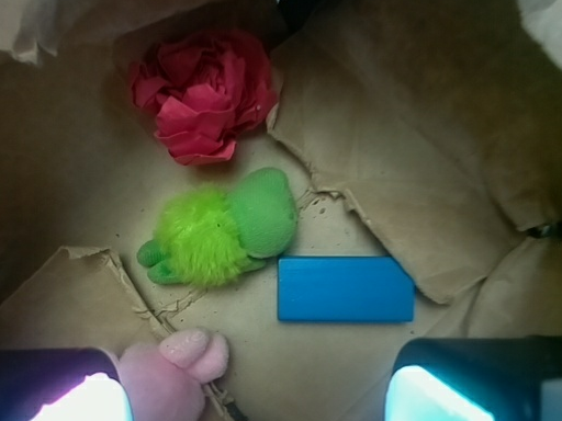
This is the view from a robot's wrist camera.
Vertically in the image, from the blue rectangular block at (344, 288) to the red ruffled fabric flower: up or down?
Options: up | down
up
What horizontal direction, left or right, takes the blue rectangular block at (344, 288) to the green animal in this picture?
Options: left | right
left
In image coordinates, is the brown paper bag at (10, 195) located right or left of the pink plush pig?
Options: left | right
left
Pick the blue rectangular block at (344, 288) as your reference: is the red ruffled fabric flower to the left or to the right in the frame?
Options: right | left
left
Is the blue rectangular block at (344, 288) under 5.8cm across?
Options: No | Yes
Yes
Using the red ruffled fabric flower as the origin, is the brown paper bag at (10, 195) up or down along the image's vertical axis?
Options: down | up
down
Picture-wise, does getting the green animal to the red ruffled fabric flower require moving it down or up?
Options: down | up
up
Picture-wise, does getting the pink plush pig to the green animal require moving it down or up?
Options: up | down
up
